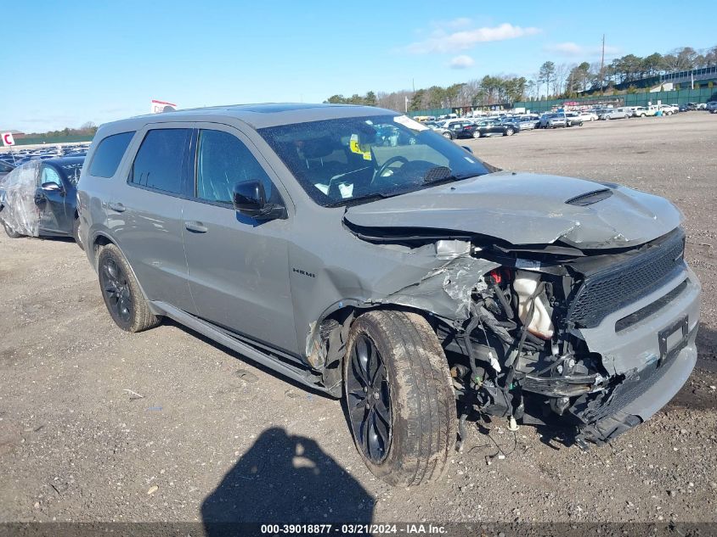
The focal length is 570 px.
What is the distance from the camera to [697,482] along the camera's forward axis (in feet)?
9.47

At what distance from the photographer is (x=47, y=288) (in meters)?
7.53

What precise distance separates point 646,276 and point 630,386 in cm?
57

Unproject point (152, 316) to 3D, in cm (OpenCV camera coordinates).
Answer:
(-196, 46, 539)

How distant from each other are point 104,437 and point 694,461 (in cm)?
359

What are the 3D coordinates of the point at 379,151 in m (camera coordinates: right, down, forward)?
(0.15, -0.82, 3.96)

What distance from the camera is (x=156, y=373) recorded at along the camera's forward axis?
185 inches

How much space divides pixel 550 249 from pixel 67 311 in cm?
575

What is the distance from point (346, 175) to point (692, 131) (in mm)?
32063

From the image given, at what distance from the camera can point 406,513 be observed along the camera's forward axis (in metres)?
2.85

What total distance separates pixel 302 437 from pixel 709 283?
13.9 feet

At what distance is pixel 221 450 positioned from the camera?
3.55m

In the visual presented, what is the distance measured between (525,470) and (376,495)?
2.71ft

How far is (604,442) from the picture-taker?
2.80m

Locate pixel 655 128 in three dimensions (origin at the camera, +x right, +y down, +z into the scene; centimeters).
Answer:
(1860, -878, 3554)

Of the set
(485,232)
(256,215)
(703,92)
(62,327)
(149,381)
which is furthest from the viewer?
(703,92)

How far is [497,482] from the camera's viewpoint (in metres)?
3.02

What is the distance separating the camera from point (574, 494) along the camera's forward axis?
288 cm

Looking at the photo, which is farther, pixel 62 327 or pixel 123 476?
pixel 62 327

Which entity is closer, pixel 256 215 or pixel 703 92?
pixel 256 215

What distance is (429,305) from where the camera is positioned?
2783 millimetres

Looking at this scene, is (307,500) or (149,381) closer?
(307,500)

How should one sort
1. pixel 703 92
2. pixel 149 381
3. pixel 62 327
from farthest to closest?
pixel 703 92 → pixel 62 327 → pixel 149 381
